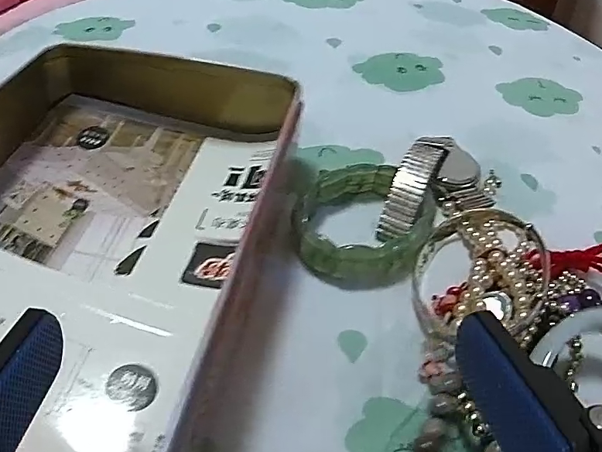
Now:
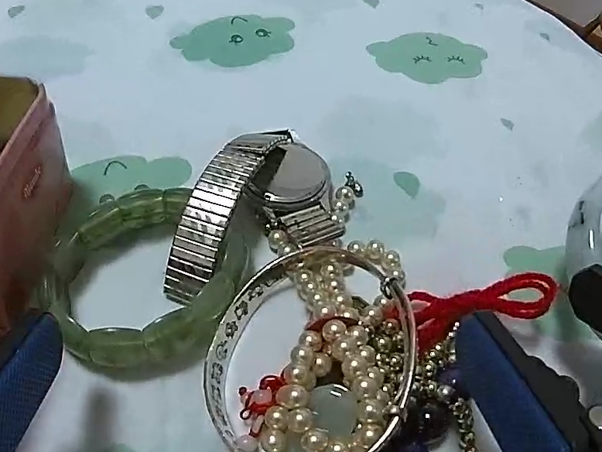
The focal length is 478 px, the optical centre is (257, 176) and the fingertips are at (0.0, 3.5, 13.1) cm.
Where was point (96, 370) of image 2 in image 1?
[329, 281]
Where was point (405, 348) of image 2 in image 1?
[540, 275]
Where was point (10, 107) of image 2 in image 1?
[240, 98]
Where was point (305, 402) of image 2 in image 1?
[482, 300]
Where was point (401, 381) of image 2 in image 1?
[537, 293]
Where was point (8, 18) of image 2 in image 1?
[209, 32]
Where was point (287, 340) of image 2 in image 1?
[460, 271]
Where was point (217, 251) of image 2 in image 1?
[418, 207]
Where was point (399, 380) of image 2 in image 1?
[535, 294]
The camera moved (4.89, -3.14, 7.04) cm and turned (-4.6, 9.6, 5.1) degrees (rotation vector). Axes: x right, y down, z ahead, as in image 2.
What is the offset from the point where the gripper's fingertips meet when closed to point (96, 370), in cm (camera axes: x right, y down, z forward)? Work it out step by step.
Match in image 1: (329, 281)
Lens distortion: too large to triangulate
Estimated depth ≈ 12.9 cm
Right of the camera ≈ -4.8 cm
Down from the camera ≈ 5.8 cm
Offset = (right, down, depth) - fingertips = (-4.8, 5.8, 12.9) - (0.0, 3.5, 13.1) = (-4.8, 2.3, -0.2) cm
Would closing now pinch that exact spot? no
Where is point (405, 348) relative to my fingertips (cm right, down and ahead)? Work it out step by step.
Match in image 1: (540, 275)
Lens distortion: significant, but it mostly cancels in the depth
Corrected for the turn = (540, 275) rotated by (4.6, -9.6, -5.1) degrees = (444, 210)
Disparity in y = 210 - 348 = -138 px
Pixels from centre = 210 - 176 = 34 px
Depth = (focal length × move down - pixels from centre × move ahead) / disparity = (478 × (-3.14) - 34 × 7.04) / (-138) = (-1500.92 - 239.36) / (-138) = -1740.28 / (-138) = 12.6 cm
Right of the camera ≈ 4.3 cm
Down from the camera ≈ 4.9 cm
Offset = (right, down, depth) - fingertips = (4.3, 4.9, 12.6) - (0.0, 3.5, 13.1) = (4.3, 1.4, -0.5) cm
Would closing now pinch that exact spot? maybe
